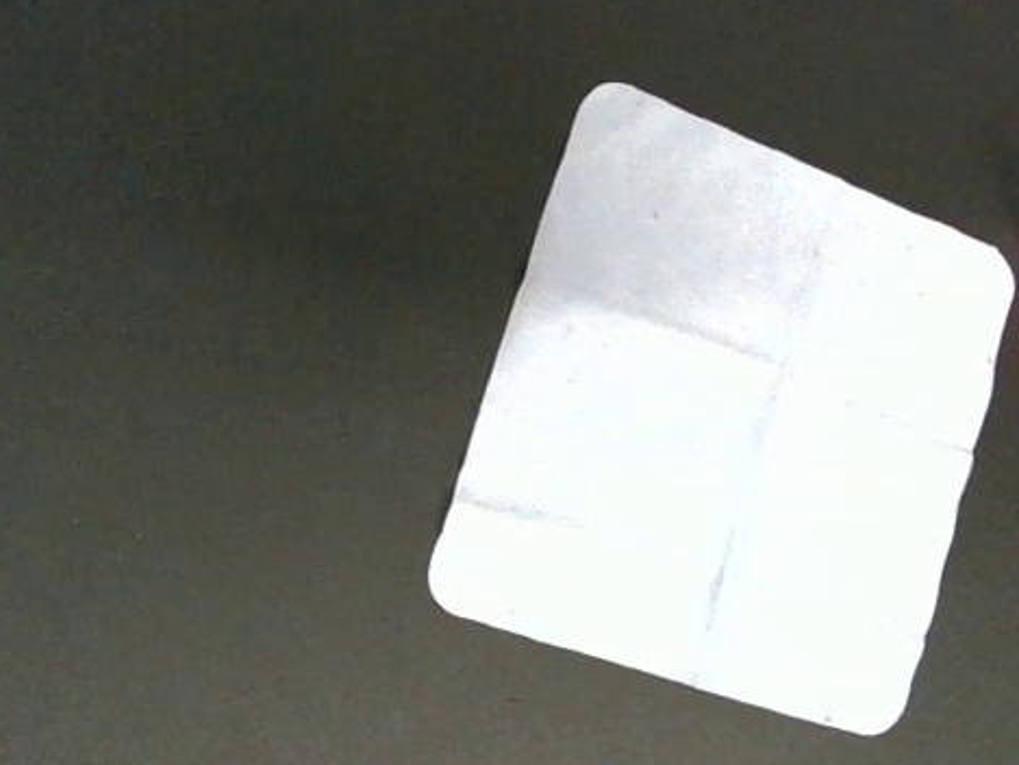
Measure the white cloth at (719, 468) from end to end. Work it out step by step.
Actual span ≈ 13.8 cm
Opposite edges: (654, 674), (815, 171)
Apparent span = √((815 − 654)² + (674 − 171)²) = 528 px
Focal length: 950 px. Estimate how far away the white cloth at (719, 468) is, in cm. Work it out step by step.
Distance from the camera = focal length × actual span / apparent span = 950 × 13.8 / 528 = 24.8 cm
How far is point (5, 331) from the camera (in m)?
0.202
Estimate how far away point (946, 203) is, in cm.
26.6
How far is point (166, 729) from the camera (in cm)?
20.5
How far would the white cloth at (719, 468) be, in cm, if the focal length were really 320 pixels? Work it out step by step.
Distance from the camera = focal length × actual span / apparent span = 320 × 13.8 / 528 = 8.4 cm
